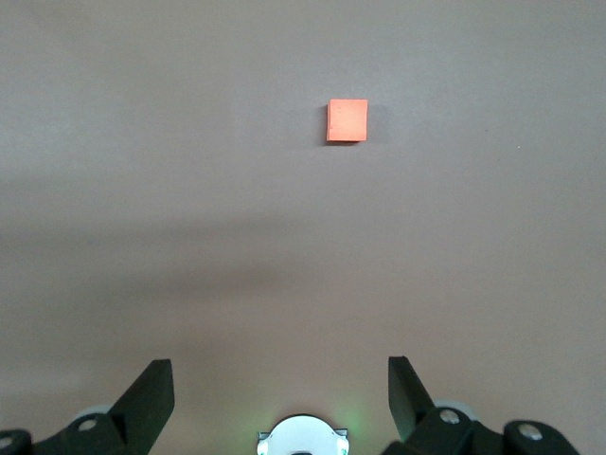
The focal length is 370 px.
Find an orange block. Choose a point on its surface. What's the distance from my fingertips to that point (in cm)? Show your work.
Where the fingertips would meet: pixel (281, 362), depth ~ 16.4 cm
Orange block: pixel (347, 120), depth ~ 58.9 cm
Forward = object depth - fingertip depth = 58.9 - 16.4 = 42.5 cm
Right of the fingertips ~ 7.9 cm
Down from the fingertips ~ -23.3 cm
Distance = sqrt(forward**2 + right**2 + down**2) = sqrt(42.5**2 + 7.9**2 + (-23.3)**2) = 49.1 cm
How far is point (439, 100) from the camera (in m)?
0.628
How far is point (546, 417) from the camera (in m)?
0.750
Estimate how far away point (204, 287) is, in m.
0.697
